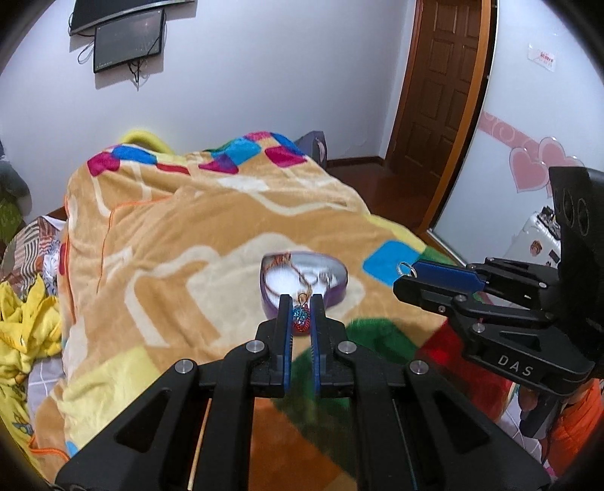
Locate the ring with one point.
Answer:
(406, 269)

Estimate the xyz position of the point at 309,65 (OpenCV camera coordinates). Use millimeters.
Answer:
(44, -1203, 1237)

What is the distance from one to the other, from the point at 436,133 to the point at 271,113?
1.30 metres

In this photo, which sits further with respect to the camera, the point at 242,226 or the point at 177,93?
the point at 177,93

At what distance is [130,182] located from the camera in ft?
1.39

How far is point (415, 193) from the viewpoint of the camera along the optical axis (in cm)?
183.6

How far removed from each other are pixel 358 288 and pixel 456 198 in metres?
1.11

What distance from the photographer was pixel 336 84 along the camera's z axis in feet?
4.70

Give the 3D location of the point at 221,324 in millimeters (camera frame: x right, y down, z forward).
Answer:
(-86, 86, 226)

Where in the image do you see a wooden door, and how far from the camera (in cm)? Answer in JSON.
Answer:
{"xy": [441, 87], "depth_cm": 127.2}

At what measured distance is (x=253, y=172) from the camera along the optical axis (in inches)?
26.41

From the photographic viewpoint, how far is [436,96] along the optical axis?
4.437ft

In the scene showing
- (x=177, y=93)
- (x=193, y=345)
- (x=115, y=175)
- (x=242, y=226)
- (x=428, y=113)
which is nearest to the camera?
(x=193, y=345)

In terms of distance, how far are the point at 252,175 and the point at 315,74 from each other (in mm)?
1196

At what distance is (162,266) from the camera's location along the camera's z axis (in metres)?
0.27

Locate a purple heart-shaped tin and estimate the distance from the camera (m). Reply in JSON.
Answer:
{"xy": [332, 298], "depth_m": 0.248}

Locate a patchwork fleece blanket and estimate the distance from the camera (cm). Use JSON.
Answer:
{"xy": [170, 246], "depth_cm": 28.5}

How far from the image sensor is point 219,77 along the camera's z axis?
1.03m

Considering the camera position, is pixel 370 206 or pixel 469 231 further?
pixel 370 206

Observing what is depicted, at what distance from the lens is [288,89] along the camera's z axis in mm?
1303

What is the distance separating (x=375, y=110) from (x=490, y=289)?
210.8 centimetres
